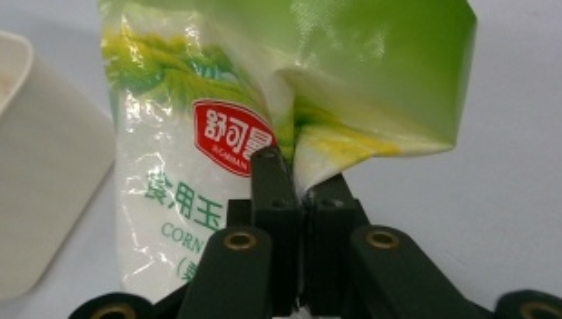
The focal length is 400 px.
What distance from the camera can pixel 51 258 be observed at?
241mm

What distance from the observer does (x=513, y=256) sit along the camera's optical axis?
0.17 meters

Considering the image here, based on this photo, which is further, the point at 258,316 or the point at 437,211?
the point at 437,211

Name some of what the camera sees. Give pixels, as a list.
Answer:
- bag [263, 49]

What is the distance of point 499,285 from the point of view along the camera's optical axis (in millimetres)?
169

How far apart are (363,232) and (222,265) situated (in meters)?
0.03

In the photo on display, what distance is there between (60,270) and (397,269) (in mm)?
245

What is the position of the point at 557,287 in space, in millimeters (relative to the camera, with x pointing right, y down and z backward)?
(112, 52, -163)

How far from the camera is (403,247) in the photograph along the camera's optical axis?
0.236ft

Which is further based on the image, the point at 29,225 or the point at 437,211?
the point at 29,225

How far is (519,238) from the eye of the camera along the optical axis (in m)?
0.17

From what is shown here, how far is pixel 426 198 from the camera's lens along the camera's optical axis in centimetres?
19.6

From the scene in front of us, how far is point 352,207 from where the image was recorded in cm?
8.1

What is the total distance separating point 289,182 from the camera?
0.09m

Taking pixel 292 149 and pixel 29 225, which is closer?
pixel 292 149

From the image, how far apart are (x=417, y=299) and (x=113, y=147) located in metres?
0.24

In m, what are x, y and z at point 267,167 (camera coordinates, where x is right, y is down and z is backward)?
(-0.003, 0.002, -0.097)

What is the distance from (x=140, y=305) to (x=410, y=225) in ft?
0.52
